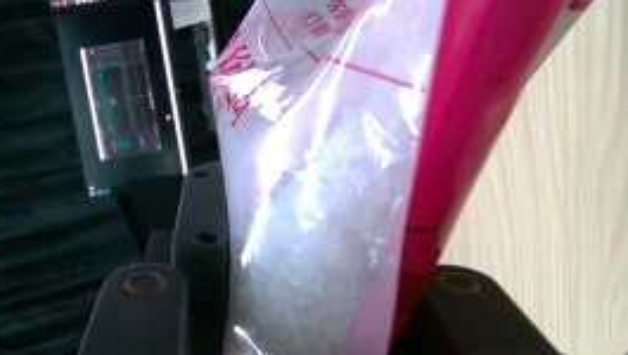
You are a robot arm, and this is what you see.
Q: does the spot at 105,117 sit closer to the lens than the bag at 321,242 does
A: no
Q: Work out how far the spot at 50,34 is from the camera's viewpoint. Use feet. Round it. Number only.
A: 7
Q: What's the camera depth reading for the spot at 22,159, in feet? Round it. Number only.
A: 7
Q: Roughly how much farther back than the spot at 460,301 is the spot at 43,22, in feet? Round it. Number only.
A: 6
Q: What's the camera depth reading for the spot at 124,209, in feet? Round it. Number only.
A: 6
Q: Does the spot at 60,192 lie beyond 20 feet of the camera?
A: no
